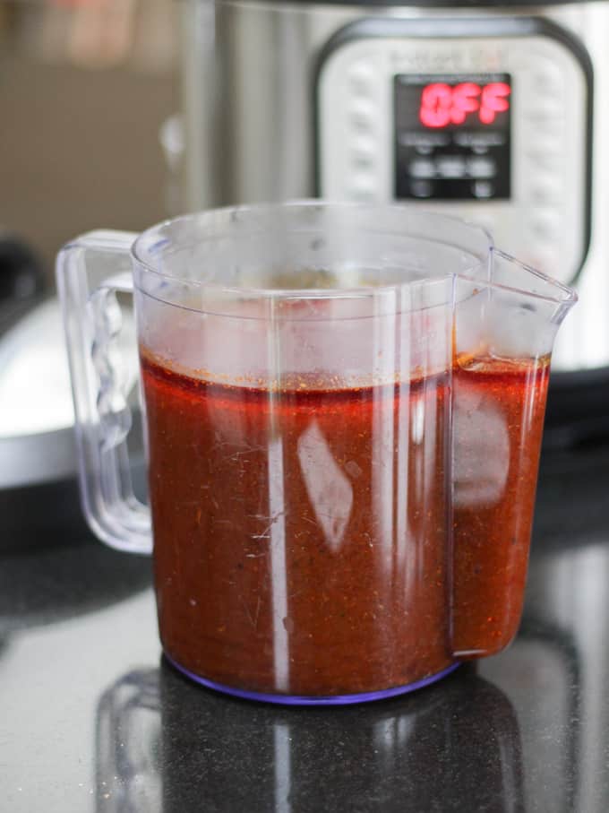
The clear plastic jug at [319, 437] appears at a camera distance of 60.5 centimeters.
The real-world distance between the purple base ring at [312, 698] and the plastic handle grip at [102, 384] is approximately 12.9 centimeters.
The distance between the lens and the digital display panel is 77.7 centimeters.
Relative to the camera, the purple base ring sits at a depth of 64.0 centimeters.
